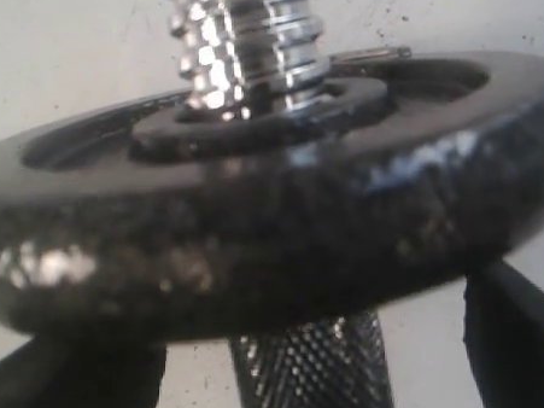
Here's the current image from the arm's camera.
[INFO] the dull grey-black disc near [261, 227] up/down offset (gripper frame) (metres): 0.05 up
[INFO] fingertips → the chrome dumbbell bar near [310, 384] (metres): 0.03
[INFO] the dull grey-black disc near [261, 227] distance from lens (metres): 0.05
